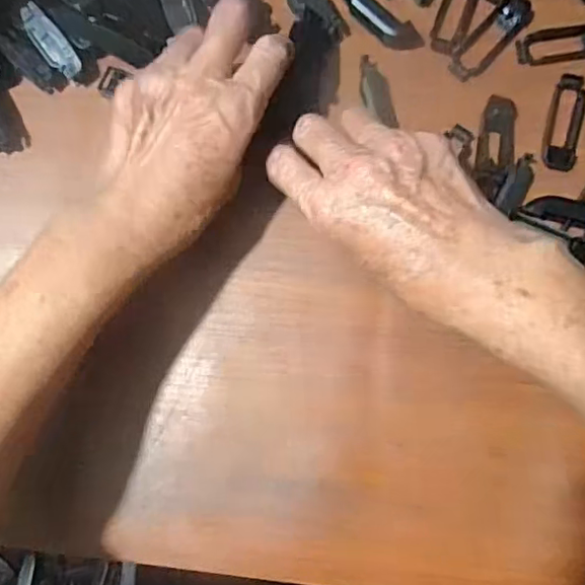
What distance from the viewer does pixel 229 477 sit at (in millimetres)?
344

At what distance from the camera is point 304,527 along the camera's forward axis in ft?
1.116

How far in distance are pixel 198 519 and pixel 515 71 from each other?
327 mm

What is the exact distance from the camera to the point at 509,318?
0.252 meters

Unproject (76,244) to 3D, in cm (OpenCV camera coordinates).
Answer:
(-10.0, -2.2, 26.4)

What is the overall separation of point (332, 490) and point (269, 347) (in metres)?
0.093

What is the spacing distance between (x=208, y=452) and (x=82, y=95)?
23.4 cm

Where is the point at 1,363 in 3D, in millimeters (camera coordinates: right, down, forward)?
(-128, 31, 247)

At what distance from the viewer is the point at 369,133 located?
293 millimetres

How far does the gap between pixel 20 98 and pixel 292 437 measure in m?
0.272

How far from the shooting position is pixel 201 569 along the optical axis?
336 mm

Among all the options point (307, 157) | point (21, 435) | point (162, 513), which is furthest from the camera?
point (162, 513)

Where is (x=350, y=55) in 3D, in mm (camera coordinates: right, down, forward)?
(34, -145, 366)

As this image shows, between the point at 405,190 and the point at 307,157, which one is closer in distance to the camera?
the point at 405,190

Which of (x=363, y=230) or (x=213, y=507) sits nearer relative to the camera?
(x=363, y=230)

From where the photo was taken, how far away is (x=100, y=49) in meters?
0.362

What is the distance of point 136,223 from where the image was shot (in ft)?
0.891

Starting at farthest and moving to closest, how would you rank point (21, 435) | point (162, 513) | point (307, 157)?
1. point (162, 513)
2. point (307, 157)
3. point (21, 435)

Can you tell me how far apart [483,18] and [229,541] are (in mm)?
347

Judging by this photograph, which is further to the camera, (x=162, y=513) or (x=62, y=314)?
(x=162, y=513)

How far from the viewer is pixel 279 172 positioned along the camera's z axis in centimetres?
30.2

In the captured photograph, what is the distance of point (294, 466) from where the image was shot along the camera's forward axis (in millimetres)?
345

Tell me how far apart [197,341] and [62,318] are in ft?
0.342
